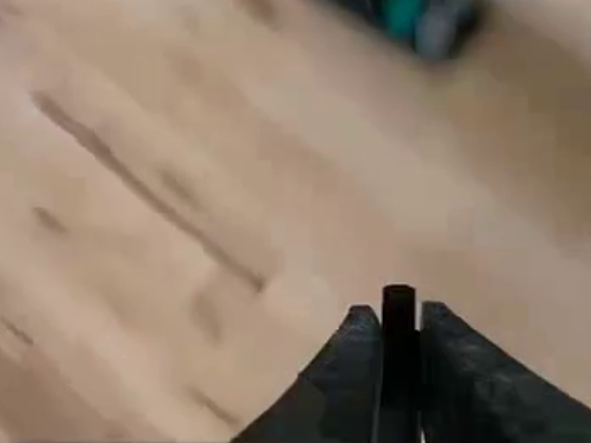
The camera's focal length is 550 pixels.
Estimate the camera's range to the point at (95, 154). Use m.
I'd say 0.355m.
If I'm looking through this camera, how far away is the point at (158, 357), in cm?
33.8cm from the camera.
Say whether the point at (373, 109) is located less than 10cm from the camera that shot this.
no
